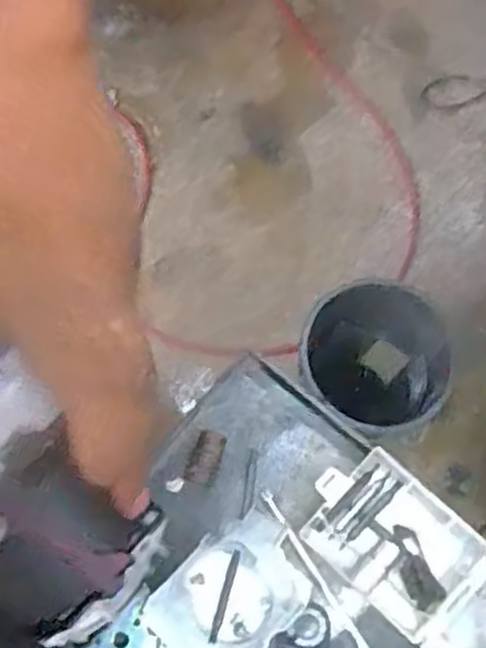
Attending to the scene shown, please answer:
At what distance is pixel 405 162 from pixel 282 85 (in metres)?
0.307

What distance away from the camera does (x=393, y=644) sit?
1.719 ft

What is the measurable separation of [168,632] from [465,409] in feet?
3.530

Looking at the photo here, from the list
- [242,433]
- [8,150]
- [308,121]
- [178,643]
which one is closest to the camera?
[8,150]

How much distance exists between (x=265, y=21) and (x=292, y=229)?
49.5 cm

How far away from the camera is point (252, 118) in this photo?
5.342ft

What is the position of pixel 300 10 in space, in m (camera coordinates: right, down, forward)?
(0.129, -0.708, 1.805)

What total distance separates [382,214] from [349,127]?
0.200m

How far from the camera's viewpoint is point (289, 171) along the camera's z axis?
5.223 feet

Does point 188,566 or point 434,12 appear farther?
point 434,12

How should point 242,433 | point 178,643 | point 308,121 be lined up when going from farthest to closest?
point 308,121, point 242,433, point 178,643

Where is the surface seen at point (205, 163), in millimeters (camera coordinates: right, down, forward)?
(-77, -325, 1593)

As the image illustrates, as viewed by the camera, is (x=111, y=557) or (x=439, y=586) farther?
(x=439, y=586)

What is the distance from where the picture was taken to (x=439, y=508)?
1.806 feet

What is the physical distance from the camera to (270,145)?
63.30 inches

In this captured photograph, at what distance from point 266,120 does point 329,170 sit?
0.556 ft

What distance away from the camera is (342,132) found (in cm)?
162.1

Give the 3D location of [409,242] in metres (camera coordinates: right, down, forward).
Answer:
(0.332, -0.161, 1.570)

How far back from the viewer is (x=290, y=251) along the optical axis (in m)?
1.550

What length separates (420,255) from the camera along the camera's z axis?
1553 mm

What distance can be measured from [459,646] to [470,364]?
100.1 cm

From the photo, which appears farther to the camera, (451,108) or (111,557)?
(451,108)

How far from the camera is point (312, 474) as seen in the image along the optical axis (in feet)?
1.832
